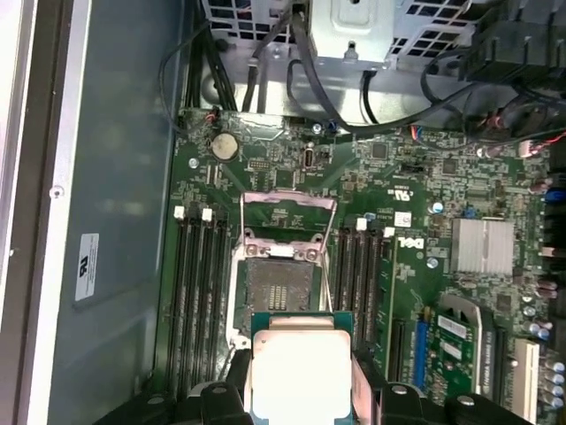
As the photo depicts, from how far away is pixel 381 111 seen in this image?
0.30m

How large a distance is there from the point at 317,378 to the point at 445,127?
0.790 ft

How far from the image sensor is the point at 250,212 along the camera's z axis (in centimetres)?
27.6

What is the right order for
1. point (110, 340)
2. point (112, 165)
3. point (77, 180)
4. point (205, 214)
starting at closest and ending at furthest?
point (77, 180) → point (112, 165) → point (110, 340) → point (205, 214)

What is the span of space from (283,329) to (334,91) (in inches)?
8.53

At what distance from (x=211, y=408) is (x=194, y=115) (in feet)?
0.76

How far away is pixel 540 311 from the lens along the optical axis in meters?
0.28

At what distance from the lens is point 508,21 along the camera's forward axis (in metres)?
0.21

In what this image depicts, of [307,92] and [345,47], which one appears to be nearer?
[345,47]

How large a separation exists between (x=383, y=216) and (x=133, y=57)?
8.04 inches

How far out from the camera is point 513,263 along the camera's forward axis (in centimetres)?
28.1

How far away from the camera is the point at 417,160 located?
282 mm

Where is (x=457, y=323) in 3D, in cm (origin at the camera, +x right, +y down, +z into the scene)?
(11.4, 6.9, 22.5)

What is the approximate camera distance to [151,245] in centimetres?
24.9

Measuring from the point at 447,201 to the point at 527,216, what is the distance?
6.8 cm

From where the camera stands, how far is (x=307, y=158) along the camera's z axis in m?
0.27

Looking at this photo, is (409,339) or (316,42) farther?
(409,339)

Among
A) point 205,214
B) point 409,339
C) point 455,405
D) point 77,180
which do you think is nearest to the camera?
point 455,405

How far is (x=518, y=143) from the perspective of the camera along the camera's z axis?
285 millimetres

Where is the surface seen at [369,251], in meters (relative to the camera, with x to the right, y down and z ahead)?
(0.068, 0.027, 0.273)

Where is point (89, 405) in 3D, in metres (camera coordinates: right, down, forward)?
(-0.098, 0.096, 0.176)

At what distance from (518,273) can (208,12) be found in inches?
12.42
